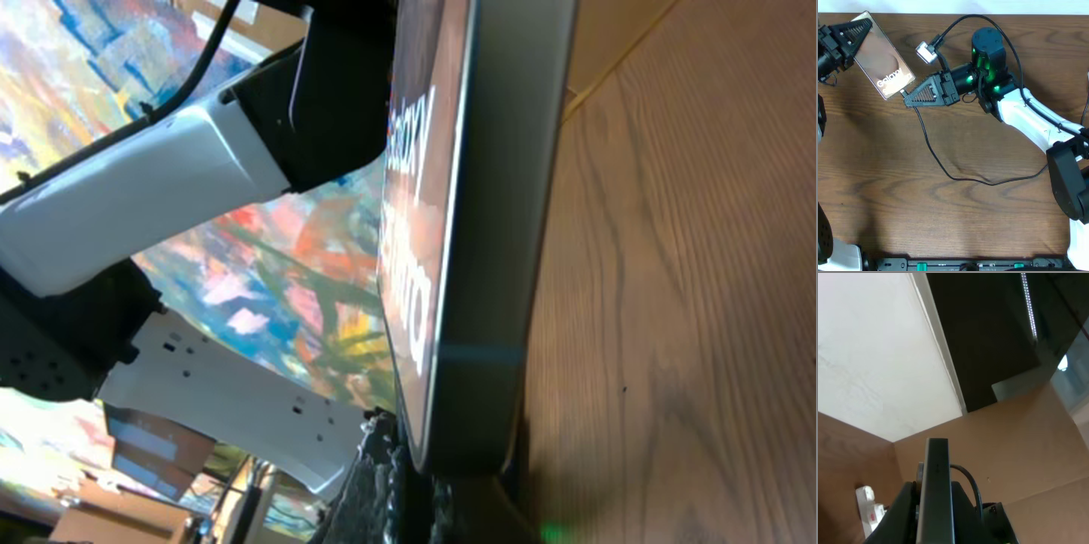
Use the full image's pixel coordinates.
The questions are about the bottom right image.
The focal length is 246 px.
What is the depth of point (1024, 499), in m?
0.952
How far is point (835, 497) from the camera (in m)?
0.591
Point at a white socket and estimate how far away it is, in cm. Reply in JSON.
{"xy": [870, 503], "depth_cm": 67.8}
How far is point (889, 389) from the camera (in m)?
0.679
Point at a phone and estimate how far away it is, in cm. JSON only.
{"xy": [936, 487], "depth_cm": 8.1}
